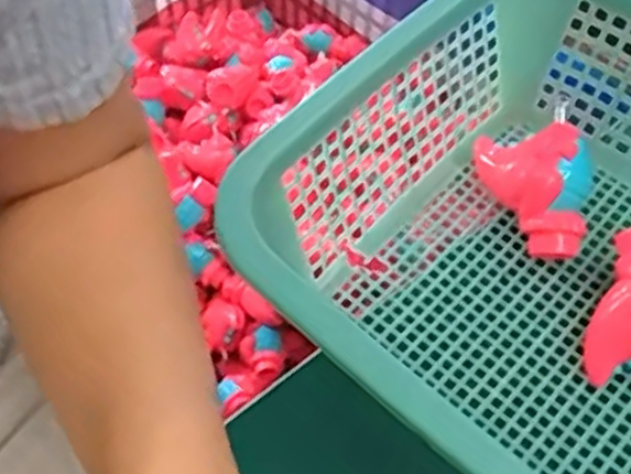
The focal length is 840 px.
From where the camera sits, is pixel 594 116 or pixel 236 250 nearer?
pixel 236 250

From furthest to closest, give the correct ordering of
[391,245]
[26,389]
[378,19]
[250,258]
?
[378,19], [391,245], [26,389], [250,258]

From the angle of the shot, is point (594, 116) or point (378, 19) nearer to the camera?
point (594, 116)

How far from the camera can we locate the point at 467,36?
0.44m

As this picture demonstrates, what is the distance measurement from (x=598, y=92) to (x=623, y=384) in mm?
166

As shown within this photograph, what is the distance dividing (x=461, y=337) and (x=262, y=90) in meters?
0.61

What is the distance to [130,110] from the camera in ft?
1.19

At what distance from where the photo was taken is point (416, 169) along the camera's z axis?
1.493 ft

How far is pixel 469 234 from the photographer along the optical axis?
1.469 ft

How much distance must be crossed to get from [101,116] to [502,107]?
244 millimetres

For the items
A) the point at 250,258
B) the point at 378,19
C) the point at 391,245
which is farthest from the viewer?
the point at 378,19

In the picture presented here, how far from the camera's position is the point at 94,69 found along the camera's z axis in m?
0.31

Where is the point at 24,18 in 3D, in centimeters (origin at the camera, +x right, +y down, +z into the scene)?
(-9.3, -7.0, 27.0)

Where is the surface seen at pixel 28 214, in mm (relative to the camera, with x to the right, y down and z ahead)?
(-117, -9, 344)

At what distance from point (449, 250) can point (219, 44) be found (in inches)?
26.16

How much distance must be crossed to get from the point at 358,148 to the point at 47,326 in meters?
0.17

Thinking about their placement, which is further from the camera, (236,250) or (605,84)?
(605,84)

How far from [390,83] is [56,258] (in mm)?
182

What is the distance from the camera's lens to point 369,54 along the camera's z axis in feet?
1.25

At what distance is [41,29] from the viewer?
277 millimetres

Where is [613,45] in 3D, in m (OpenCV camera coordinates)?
(0.160, -0.103, 0.443)

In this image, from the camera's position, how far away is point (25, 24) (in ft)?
0.90

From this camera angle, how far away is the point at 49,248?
0.34 metres
